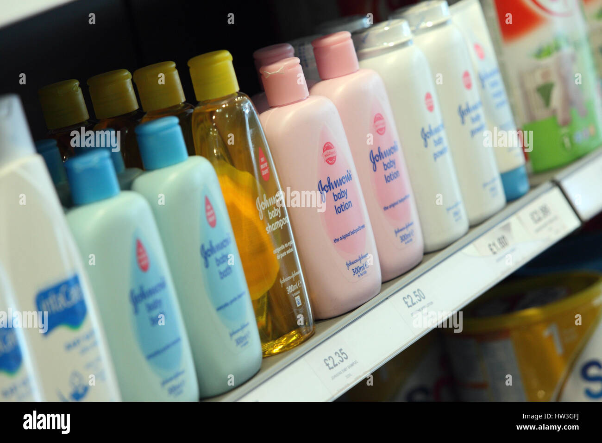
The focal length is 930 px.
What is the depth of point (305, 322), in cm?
61.1
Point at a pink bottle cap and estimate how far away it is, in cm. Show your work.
Location: (284, 82)
Opposite edges: (281, 60), (286, 104)
Size in pixels = sqrt((286 - 281)^2 + (104 - 60)^2) = 44 px
Physical size ≈ 2.9 cm
Distance = focal length * physical size / size in pixels = 930 * 2.9 / 44 = 61.3 cm
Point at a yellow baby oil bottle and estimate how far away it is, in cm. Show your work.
Location: (250, 200)
Opposite edges: (207, 53), (294, 344)
Size in pixels = sqrt((294 - 207)^2 + (344 - 53)^2) = 304 px
Physical size ≈ 19.4 cm
Distance = focal length * physical size / size in pixels = 930 * 19.4 / 304 = 59.3 cm
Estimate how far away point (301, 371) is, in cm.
58.2
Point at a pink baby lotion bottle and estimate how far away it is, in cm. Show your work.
Location: (321, 191)
Opposite edges: (283, 61), (351, 308)
Size in pixels = sqrt((351 - 283)^2 + (308 - 61)^2) = 256 px
Physical size ≈ 17.1 cm
Distance = focal length * physical size / size in pixels = 930 * 17.1 / 256 = 62.1 cm
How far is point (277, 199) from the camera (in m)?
0.602
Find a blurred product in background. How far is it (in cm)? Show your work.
Location: (417, 128)
Opposite edges: (383, 23), (452, 240)
Size in pixels = sqrt((452 - 383)^2 + (240 - 23)^2) = 228 px
Physical size ≈ 16.6 cm
Distance = focal length * physical size / size in pixels = 930 * 16.6 / 228 = 67.7 cm
